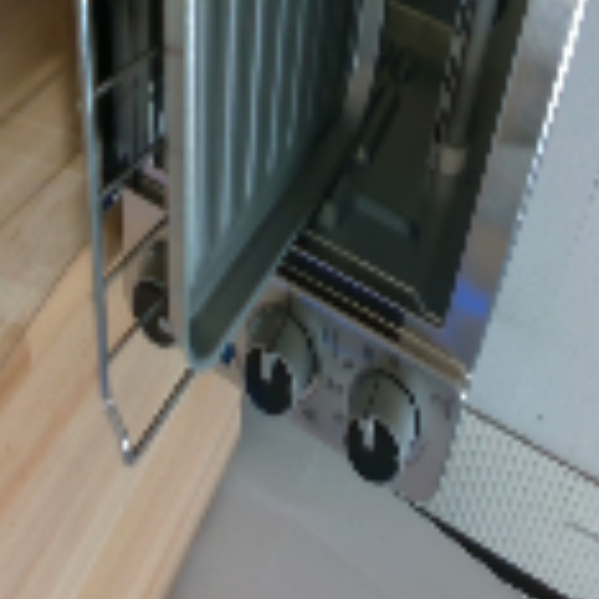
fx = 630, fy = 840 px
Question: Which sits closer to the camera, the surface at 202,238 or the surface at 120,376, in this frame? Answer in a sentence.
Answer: The surface at 202,238 is the nearer one.

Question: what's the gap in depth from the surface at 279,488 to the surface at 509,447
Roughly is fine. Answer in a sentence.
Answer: It's 0.31 meters deeper.

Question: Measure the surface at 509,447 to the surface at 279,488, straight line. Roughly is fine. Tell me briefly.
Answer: Approximately 0.49 meters.

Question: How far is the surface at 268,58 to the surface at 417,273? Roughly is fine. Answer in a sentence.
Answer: It's about 0.12 meters.

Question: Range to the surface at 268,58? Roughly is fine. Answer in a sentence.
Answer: That's 0.26 meters.

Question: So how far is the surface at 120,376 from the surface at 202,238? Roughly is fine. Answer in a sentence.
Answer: That's roughly 0.22 meters.

